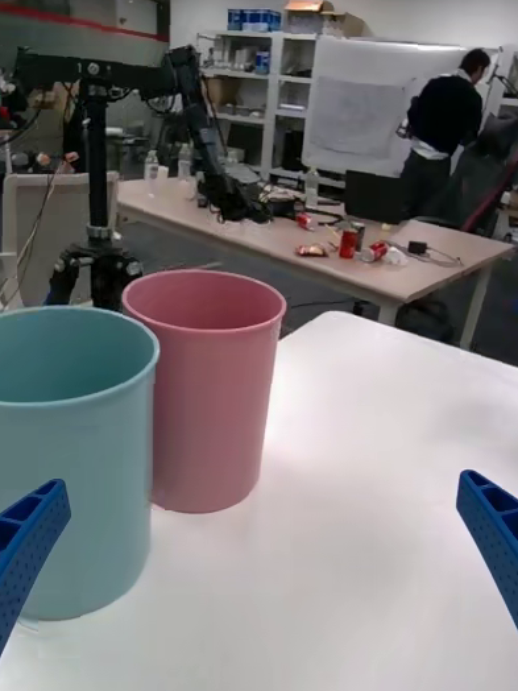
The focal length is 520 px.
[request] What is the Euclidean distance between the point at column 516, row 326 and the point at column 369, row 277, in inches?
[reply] In the real scene, the point at column 516, row 326 and the point at column 369, row 277 are separated by 88.2 inches, point to point.
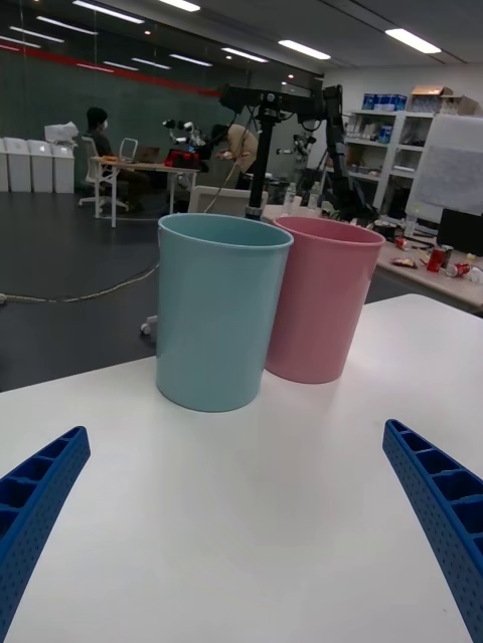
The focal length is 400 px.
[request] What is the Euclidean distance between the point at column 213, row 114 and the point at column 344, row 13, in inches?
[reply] In the real scene, the point at column 213, row 114 and the point at column 344, row 13 are separated by 108.7 inches, point to point.
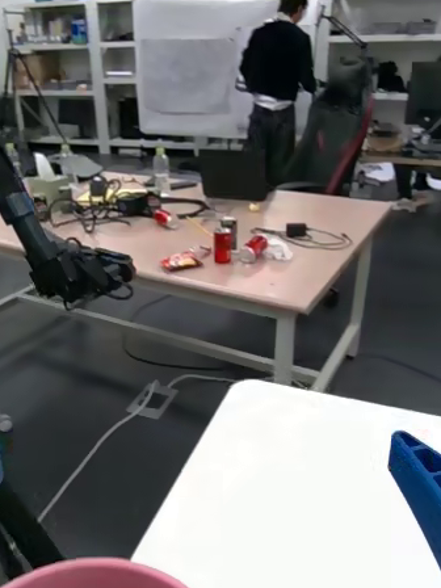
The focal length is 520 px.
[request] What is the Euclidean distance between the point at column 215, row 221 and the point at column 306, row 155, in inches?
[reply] In the real scene, the point at column 215, row 221 and the point at column 306, row 155 are separated by 50.2 inches, point to point.
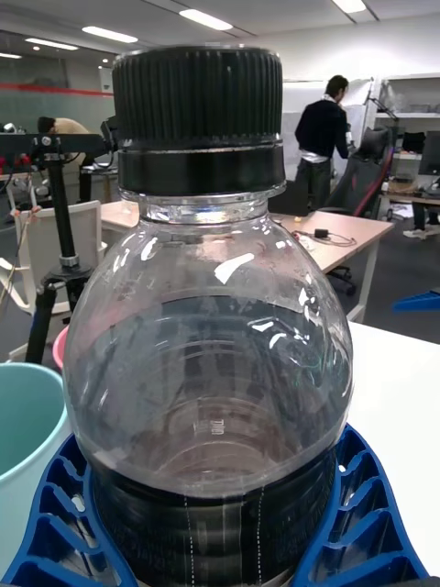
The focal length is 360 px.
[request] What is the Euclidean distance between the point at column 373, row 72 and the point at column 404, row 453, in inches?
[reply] In the real scene, the point at column 373, row 72 and the point at column 404, row 453 are separated by 260.7 inches, point to point.
